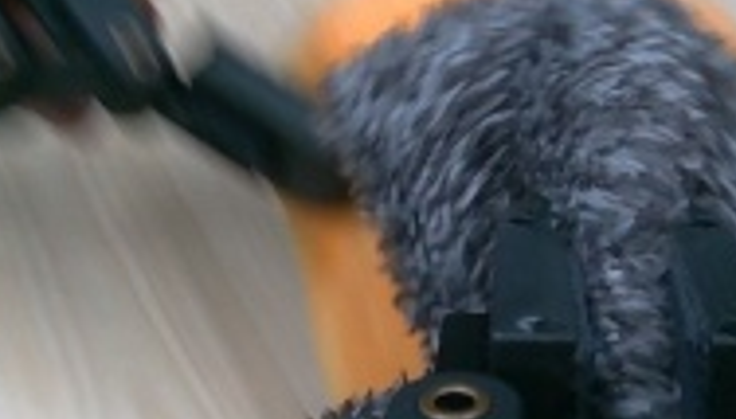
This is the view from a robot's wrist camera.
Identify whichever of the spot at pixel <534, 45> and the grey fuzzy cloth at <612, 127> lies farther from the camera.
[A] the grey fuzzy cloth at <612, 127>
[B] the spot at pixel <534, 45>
B
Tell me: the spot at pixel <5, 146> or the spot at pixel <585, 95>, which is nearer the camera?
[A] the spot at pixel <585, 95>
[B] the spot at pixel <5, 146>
A
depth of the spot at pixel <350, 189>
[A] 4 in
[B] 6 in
B
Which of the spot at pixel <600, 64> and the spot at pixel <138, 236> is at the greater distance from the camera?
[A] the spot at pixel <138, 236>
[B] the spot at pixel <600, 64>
A
